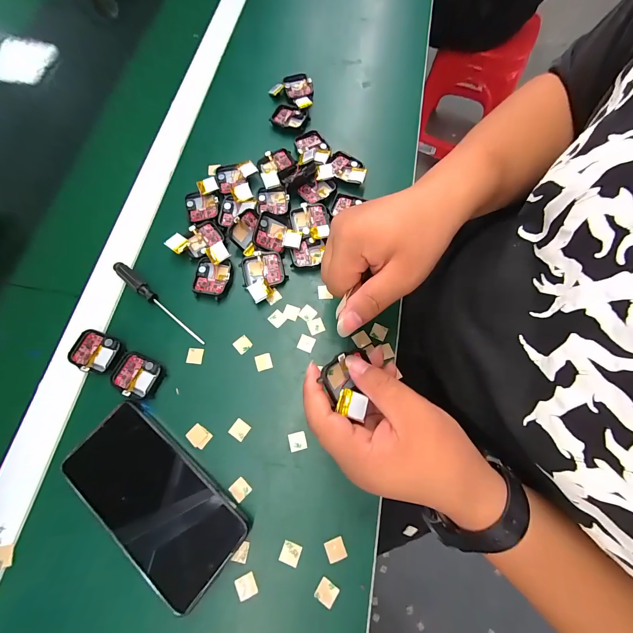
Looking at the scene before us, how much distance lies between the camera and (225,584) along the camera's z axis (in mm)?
244

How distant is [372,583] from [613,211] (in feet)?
1.031

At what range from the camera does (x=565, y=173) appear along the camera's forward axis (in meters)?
0.222

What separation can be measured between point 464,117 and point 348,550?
5.617ft

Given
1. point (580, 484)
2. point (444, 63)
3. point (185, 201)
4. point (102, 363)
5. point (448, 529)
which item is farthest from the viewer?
point (444, 63)

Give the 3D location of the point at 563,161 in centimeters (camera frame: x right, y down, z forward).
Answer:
(18.8, -11.8, 23.1)

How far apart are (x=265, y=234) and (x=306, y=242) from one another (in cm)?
4.5

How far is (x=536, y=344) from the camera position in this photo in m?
0.237

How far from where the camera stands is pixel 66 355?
0.970ft

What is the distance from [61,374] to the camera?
290mm

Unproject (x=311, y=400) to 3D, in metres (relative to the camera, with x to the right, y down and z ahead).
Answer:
(-0.003, 0.060, 0.217)

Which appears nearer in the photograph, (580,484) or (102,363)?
(580,484)

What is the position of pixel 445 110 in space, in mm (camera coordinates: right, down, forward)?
(567, -902, 1331)

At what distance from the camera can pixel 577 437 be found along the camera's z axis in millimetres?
194

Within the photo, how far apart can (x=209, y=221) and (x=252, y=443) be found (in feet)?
0.799

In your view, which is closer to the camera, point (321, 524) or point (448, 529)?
point (448, 529)

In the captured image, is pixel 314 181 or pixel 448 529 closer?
pixel 448 529

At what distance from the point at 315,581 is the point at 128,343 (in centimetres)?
27.2

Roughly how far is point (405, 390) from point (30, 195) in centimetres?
149.6

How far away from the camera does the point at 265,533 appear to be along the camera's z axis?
0.836 feet

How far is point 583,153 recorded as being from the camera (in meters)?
0.213

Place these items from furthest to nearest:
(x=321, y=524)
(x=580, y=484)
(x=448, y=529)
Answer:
(x=321, y=524) > (x=448, y=529) > (x=580, y=484)

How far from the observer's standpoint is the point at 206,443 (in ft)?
0.912
